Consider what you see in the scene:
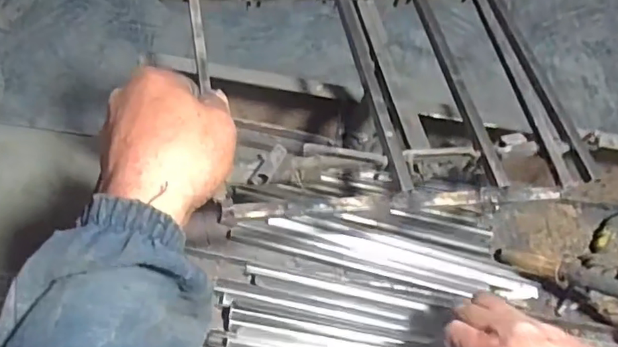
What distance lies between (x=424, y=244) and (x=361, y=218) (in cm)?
6.4

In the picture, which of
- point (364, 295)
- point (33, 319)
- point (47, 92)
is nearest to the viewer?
point (33, 319)

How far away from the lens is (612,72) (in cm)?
128.7

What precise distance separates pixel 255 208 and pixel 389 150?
0.362ft

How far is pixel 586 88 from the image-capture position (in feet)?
4.07

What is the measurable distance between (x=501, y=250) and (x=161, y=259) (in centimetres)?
37.4

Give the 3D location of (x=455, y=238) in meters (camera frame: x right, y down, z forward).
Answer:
(0.136, 0.061, 0.530)

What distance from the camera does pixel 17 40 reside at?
1.04 metres

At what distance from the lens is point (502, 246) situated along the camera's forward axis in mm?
531

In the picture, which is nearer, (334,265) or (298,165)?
(298,165)

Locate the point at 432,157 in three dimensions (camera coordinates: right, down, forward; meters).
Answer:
(0.090, -0.012, 0.415)

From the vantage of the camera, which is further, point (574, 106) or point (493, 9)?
point (574, 106)

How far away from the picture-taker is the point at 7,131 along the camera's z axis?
945 mm

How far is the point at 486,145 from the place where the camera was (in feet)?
1.36

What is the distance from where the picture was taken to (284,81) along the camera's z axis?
549 millimetres

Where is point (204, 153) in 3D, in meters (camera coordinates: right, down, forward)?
(-0.059, -0.012, 0.296)

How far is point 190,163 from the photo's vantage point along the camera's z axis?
0.944 feet

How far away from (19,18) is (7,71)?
136mm

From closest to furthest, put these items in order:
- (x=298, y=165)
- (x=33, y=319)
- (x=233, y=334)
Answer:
(x=33, y=319) → (x=298, y=165) → (x=233, y=334)

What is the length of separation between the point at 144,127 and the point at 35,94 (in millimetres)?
847

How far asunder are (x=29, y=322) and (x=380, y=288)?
31.6cm

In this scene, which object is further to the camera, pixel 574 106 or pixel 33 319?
pixel 574 106

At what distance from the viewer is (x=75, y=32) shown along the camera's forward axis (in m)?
1.07
